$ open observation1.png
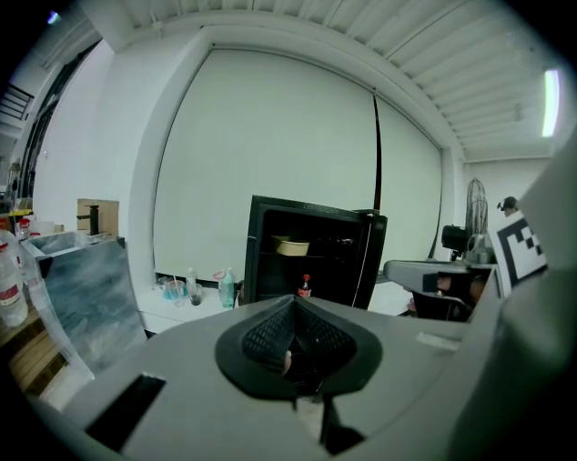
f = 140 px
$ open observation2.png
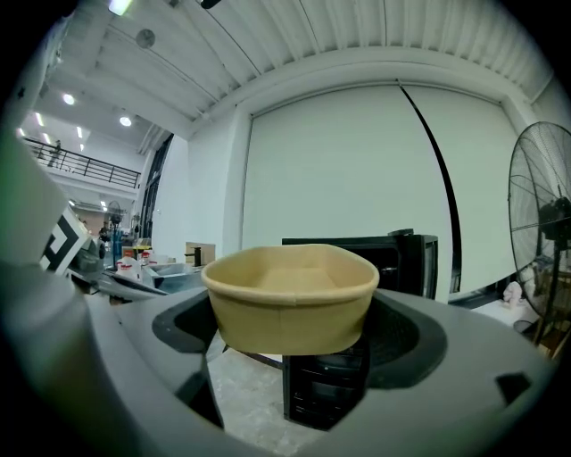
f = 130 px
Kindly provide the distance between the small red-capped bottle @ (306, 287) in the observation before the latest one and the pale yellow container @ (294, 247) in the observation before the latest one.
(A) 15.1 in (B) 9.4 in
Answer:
(B) 9.4 in
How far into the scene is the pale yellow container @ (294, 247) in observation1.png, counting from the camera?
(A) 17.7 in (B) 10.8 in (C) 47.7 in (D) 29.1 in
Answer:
(A) 17.7 in
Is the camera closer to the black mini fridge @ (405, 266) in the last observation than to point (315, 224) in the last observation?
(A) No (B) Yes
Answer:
(B) Yes
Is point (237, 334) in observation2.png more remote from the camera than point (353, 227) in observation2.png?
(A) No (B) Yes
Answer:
(A) No
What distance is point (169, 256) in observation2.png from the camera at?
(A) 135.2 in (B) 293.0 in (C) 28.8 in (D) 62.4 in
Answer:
(D) 62.4 in
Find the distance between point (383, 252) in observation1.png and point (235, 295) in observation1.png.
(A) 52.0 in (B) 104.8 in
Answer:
(A) 52.0 in
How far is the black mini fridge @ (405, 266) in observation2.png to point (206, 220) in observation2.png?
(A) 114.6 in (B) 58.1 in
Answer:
(B) 58.1 in
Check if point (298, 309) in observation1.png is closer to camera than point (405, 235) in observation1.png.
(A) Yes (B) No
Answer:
(A) Yes
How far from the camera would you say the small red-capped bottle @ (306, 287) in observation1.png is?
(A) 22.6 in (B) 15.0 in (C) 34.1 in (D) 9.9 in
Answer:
(A) 22.6 in
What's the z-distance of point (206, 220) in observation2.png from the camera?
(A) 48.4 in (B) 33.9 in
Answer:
(A) 48.4 in
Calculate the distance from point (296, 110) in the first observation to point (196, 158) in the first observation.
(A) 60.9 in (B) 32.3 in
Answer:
(B) 32.3 in
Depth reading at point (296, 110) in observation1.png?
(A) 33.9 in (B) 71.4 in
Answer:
(A) 33.9 in
